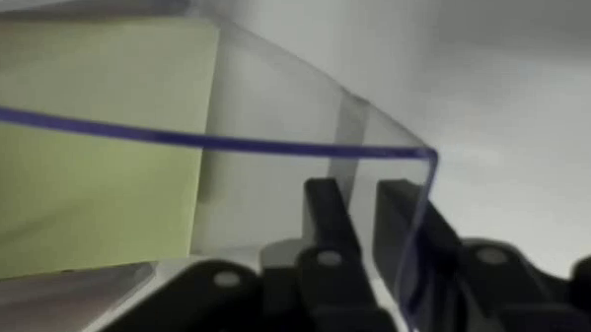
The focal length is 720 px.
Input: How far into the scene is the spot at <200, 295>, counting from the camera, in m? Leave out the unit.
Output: 0.115
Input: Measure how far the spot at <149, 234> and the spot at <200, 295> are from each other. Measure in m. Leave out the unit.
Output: 0.092
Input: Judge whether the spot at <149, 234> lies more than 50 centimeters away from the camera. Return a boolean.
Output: false
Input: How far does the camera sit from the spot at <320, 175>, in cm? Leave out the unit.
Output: 22.2
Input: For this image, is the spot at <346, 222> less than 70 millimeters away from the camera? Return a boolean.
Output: false
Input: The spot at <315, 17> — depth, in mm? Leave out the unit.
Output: 214
